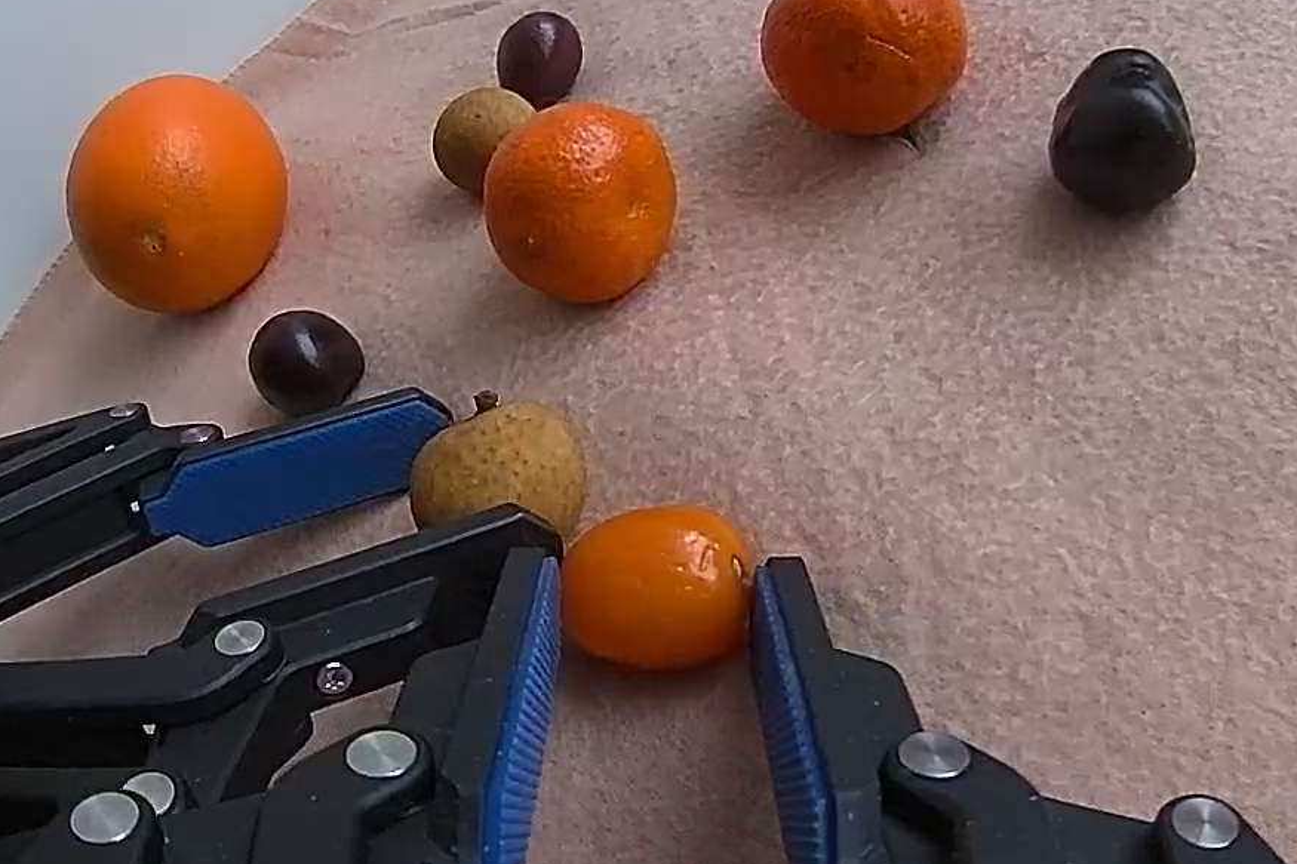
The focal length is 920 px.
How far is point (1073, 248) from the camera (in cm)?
13.8
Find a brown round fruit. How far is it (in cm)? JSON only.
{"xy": [476, 120], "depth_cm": 19.5}
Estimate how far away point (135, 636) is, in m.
0.17
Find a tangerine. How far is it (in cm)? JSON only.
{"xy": [180, 187], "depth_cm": 20.1}
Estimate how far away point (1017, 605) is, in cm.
11.0
